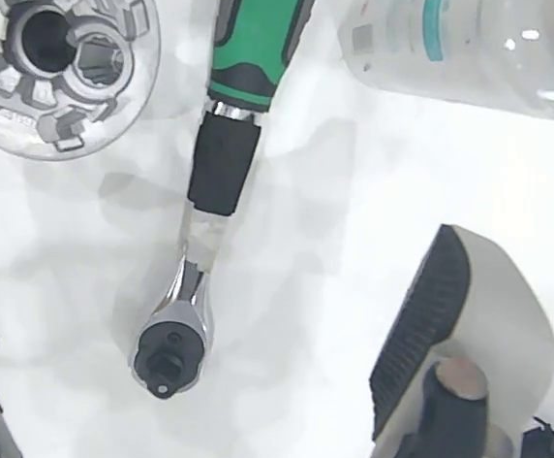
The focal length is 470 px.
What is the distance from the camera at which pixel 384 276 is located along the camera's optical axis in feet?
0.67

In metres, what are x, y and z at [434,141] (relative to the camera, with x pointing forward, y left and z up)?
(0.184, -0.058, 0.033)

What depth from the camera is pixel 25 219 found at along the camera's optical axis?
0.18m

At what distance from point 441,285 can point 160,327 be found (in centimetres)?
11.1

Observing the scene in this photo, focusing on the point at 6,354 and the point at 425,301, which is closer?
the point at 425,301

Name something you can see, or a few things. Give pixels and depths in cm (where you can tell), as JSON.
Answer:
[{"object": "clear bottle", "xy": [533, 10]}, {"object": "green-handled ratchet wrench", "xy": [260, 21], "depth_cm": 13.7}]

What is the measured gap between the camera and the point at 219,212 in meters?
0.17

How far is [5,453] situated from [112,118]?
0.250 feet

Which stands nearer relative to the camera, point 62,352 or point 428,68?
point 428,68

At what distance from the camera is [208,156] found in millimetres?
157

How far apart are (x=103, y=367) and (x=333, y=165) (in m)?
0.13

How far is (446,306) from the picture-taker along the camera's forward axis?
9.4 cm

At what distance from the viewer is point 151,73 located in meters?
0.11

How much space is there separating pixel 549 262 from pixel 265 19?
15.7 cm

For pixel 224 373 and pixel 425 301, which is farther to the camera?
pixel 224 373

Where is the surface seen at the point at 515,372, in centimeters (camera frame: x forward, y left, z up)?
(8.6, -4.0, -2.4)

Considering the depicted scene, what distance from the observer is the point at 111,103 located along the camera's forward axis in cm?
11.2

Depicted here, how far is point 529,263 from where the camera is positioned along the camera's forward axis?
0.685ft
